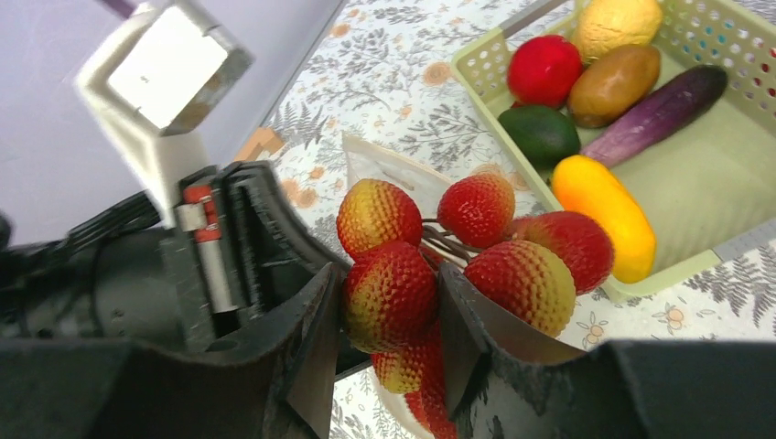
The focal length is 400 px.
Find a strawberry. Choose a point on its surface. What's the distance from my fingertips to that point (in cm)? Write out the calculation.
Where the fingertips would meet: at (389, 272), depth: about 14.9 cm
Strawberry: at (475, 210), depth: about 18.5 cm
Forward = object depth - fingertip depth = 18.5 - 14.9 = 3.6 cm
Right of the fingertips: about 4.0 cm
Down from the fingertips: about -2.4 cm
Distance = sqrt(forward^2 + right^2 + down^2) = sqrt(3.6^2 + 4.0^2 + (-2.4)^2) = 5.9 cm
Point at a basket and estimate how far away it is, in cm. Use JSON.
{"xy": [699, 180], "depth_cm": 34.9}
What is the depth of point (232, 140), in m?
0.694
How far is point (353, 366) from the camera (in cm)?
18.6
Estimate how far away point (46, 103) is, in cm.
47.9
